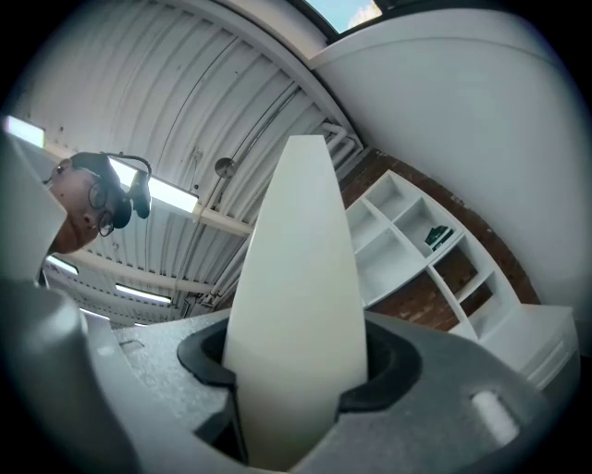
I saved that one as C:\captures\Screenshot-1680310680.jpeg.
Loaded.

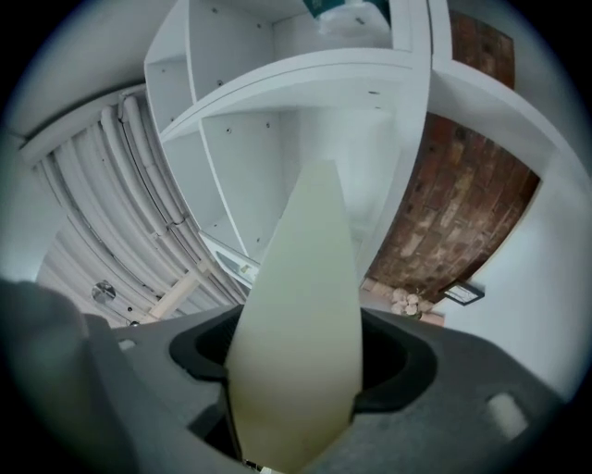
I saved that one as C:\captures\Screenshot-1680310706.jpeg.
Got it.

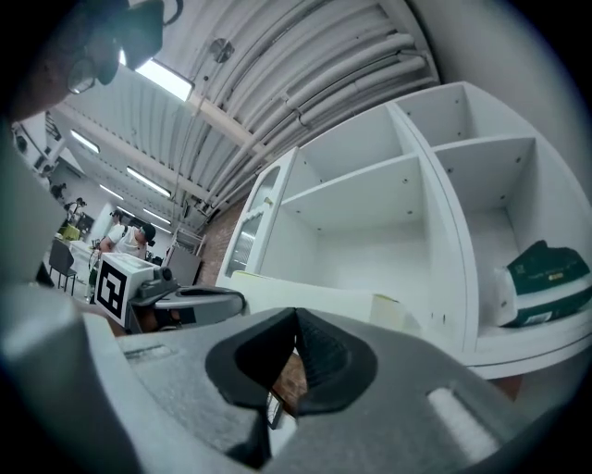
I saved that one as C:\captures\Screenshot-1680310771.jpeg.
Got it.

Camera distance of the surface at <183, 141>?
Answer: Approx. 1.69 meters.
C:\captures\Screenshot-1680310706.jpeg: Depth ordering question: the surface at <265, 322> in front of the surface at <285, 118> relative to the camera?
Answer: Yep.
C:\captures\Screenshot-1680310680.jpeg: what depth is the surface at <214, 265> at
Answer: Approx. 2.67 meters.
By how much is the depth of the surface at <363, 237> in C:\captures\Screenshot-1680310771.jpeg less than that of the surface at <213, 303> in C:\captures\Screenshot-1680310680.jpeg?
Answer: 2.44 meters.
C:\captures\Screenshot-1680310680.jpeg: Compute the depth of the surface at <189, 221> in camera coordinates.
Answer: Approx. 1.83 meters.
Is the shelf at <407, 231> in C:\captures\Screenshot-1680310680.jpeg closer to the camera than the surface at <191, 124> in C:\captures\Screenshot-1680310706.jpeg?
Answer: Nope.
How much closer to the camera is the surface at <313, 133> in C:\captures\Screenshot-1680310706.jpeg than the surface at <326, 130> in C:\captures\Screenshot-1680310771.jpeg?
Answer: 0.69 meters.
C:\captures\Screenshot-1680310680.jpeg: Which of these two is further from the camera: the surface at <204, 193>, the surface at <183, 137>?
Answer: The surface at <204, 193>.
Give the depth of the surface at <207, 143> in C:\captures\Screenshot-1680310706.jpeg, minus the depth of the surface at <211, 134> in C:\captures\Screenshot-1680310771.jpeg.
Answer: -1.38 meters.
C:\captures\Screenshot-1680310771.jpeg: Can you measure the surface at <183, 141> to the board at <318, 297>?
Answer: Approx. 3.02 meters.
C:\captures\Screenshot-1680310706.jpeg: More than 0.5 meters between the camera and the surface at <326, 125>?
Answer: Nope.
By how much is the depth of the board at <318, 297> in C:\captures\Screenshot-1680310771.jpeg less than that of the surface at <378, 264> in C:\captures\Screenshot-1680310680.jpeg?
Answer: 0.91 meters.
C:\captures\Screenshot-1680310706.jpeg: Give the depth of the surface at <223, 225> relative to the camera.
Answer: Approx. 0.61 meters.
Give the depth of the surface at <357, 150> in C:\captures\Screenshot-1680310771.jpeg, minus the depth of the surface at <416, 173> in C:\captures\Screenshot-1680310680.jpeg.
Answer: -0.50 meters.
